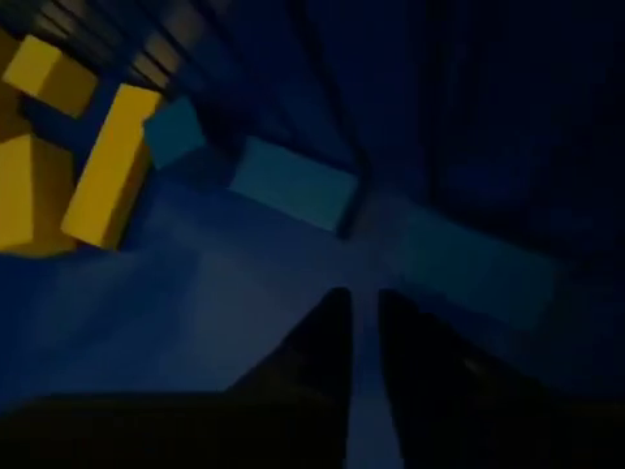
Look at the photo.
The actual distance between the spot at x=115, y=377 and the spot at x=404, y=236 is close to 0.160 m.
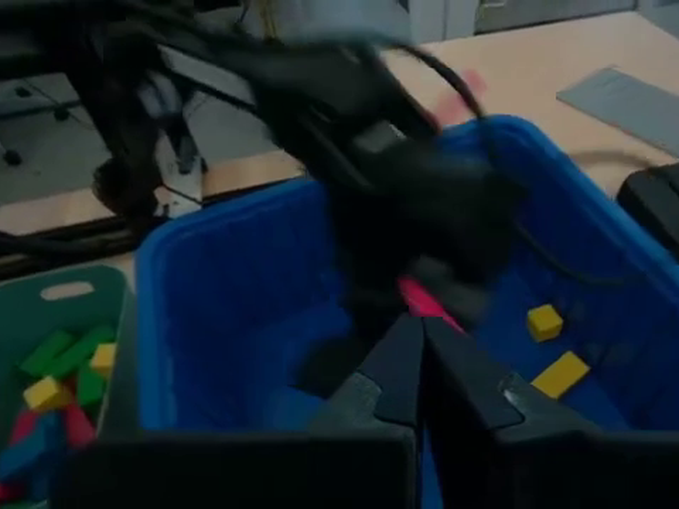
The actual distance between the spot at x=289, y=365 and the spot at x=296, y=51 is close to 0.378 m.
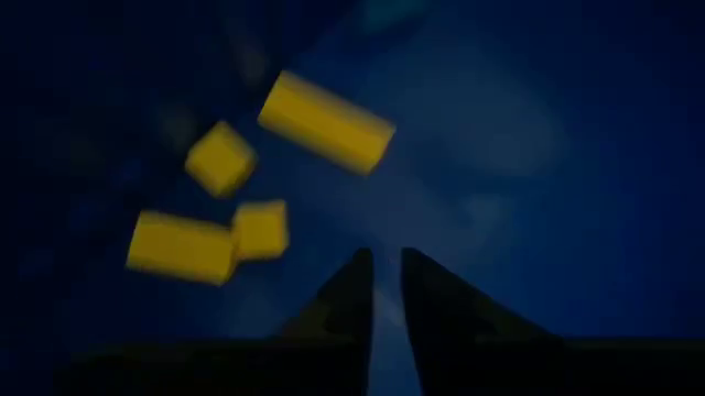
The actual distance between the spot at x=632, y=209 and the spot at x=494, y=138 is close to 0.123 m.
